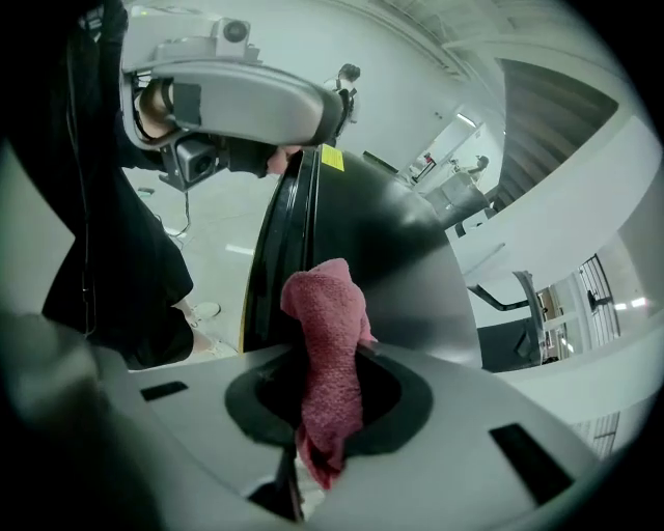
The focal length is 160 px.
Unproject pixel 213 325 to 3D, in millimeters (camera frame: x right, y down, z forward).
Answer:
(-943, 516, 1033)

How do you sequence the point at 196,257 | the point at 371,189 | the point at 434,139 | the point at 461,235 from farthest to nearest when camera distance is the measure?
the point at 434,139 → the point at 461,235 → the point at 196,257 → the point at 371,189

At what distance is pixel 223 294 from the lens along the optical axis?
1.16 m

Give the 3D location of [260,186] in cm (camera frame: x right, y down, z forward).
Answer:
(-89.3, -96.2, 180.0)

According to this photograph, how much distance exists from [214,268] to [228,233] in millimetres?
381

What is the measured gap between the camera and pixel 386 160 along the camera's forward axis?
3030 mm

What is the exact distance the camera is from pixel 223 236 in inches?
53.46

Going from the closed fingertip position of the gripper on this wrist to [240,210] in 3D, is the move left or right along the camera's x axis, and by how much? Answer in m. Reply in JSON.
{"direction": "left", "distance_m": 0.993}

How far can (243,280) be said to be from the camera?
1279 mm

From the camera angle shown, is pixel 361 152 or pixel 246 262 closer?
pixel 246 262

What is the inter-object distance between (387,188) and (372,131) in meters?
3.36

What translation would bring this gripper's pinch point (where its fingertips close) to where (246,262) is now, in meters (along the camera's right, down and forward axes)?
(-0.776, -0.036, 1.247)

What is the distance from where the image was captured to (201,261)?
3.879 ft

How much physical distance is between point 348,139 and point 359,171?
3.38 metres

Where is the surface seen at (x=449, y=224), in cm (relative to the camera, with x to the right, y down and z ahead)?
(175.4, -53.8, 194.8)

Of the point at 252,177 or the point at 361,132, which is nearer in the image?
the point at 252,177

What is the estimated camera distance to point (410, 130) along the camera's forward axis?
236.1 centimetres

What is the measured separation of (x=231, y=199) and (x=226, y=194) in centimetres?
11.3

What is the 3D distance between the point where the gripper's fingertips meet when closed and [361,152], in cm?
376.9

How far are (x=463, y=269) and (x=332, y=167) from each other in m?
1.43

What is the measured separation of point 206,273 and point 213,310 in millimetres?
338

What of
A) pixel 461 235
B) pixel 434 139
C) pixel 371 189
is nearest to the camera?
pixel 371 189

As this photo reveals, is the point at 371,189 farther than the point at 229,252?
No

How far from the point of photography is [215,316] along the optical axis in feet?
3.50

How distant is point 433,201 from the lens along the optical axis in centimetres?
209.4

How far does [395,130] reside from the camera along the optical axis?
241.2 cm
